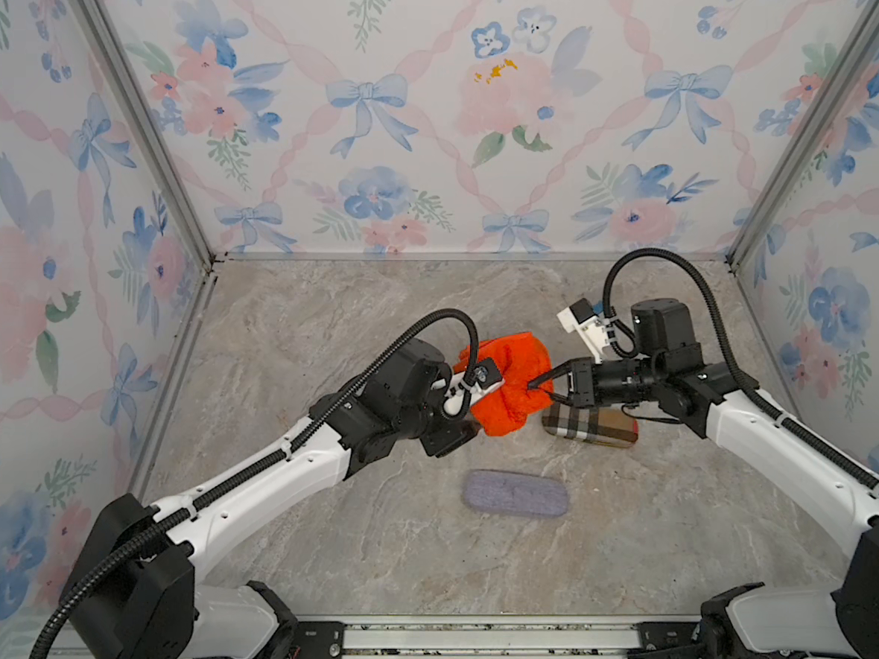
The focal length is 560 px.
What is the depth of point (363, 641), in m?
0.778
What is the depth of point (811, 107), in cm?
98.3
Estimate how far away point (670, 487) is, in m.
0.908
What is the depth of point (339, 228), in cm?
121.5
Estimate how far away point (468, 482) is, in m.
0.896
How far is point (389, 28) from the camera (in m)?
0.900
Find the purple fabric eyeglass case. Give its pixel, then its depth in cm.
(508, 492), 86.5 cm
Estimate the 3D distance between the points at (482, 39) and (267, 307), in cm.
65.2
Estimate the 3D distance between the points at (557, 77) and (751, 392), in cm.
62.7
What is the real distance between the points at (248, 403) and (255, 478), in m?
0.543
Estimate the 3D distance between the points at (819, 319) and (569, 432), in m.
0.512
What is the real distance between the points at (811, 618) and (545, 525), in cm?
39.2
